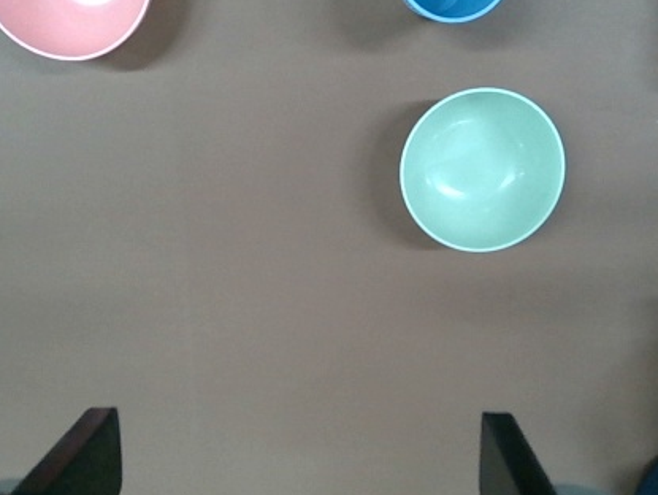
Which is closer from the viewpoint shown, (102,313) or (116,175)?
(116,175)

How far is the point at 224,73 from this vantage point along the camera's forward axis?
523 millimetres

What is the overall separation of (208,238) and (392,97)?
209 millimetres

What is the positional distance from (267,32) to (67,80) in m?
0.178

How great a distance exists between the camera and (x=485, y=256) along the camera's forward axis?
568 mm

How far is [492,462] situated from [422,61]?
437 mm

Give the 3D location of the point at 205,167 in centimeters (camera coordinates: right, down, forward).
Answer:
(-11.0, -7.2, 54.5)

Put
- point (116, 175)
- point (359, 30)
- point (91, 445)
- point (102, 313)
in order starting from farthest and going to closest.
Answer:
point (102, 313)
point (116, 175)
point (359, 30)
point (91, 445)

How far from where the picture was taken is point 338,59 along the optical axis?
1.703 feet

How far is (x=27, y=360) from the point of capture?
0.599 meters

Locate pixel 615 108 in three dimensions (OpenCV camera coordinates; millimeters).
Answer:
(255, -123, 528)

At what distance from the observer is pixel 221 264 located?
22.46 inches

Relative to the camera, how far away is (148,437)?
62.1 cm

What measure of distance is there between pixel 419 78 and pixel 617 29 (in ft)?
0.579

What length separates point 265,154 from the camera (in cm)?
54.2

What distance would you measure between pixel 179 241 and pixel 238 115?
128 mm

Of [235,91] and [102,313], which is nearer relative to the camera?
[235,91]

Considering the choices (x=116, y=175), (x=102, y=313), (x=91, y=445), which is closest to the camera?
(x=91, y=445)

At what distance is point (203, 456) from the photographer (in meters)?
0.626

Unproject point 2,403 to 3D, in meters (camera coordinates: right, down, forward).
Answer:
(-0.316, 0.150, 0.612)

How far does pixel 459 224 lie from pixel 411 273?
0.069m

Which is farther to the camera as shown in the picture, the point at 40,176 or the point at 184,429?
the point at 184,429

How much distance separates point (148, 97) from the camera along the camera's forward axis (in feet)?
1.735
